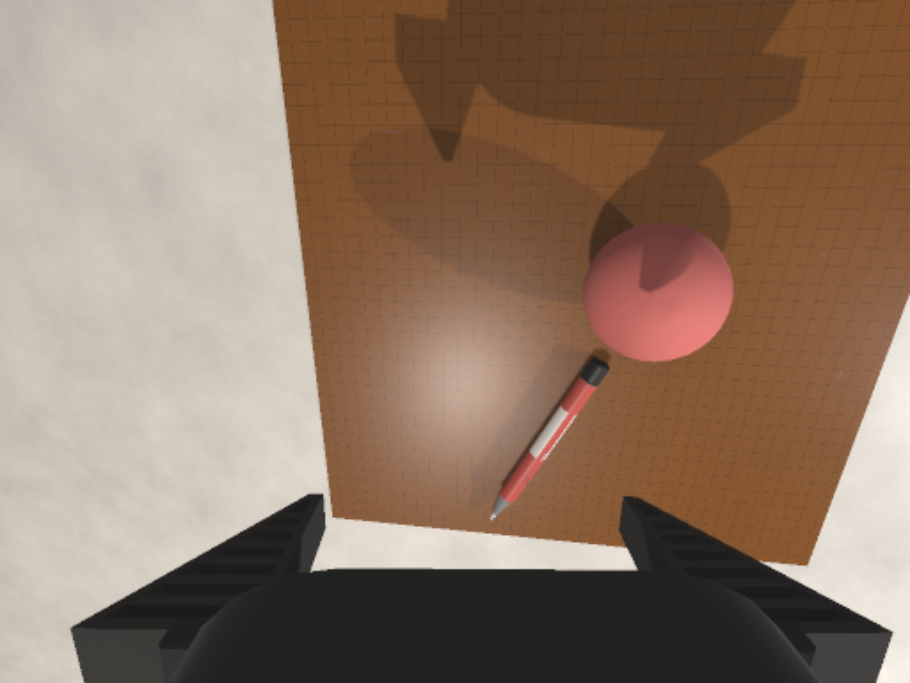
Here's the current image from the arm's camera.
<question>sideways move needed to align with the pen at (551, 433)? Answer in centimeters. Number only. Positive means left.</question>
<answer>-5.0</answer>
<question>What's the left-right separation from the fingertips to pixel (878, 406)? Answer in centimeters. Number only. Use signs: + is left.</question>
<answer>-21.2</answer>
<question>If the end effector should aim straight at the ball at (658, 292), what in-plane move is needed? Answer in centimeters. Number only. Count left and up as positive.</question>
<answer>-7.2, 4.7</answer>
<question>Shift needed to aim at pixel (850, 354), excluding any forward motion? Answer in centimeters. Number only. Count left and up as positive.</question>
<answer>-19.1, 0.9</answer>
<question>Right or left: which way to slide the gripper toward pixel (807, 385)?</question>
<answer>right</answer>
